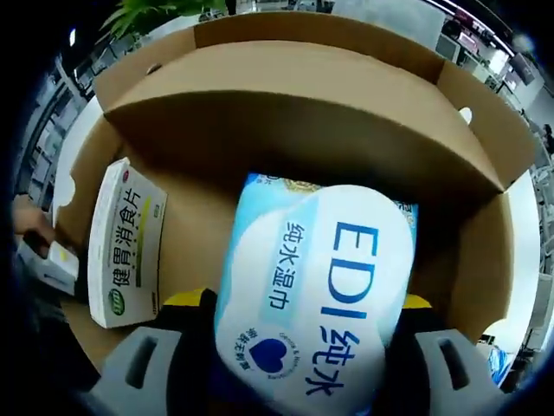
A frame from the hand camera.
depth from camera for pixel (203, 246)
Report lengths in inches. A rough figure will do. Just the number. 5
Pixel (372, 159) — depth? Report lengths in inches. A rough figure will do. Just the number. 3
From where the camera stands, is pixel (219, 275) or pixel (417, 183) closer? pixel (417, 183)
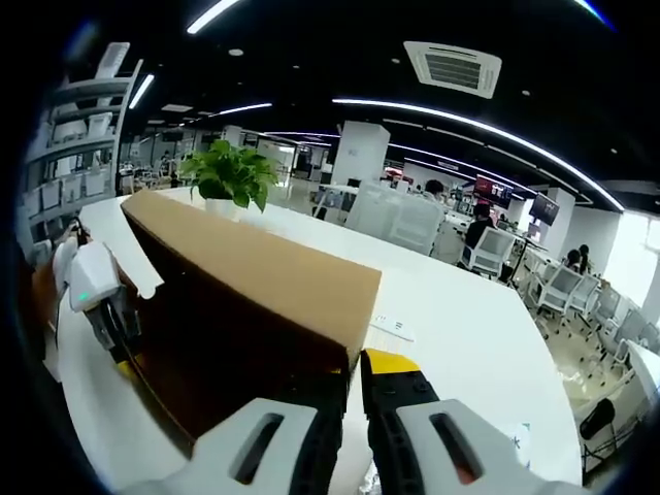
depth from camera for pixel (468, 147)
Report lengths in inches. A rough figure will do. Just the number. 181
Pixel (525, 241) — depth? Report lengths in inches. A rough figure will do. Just the number. 95
From where the camera stands, is pixel (490, 273) or pixel (490, 165) closer? pixel (490, 273)
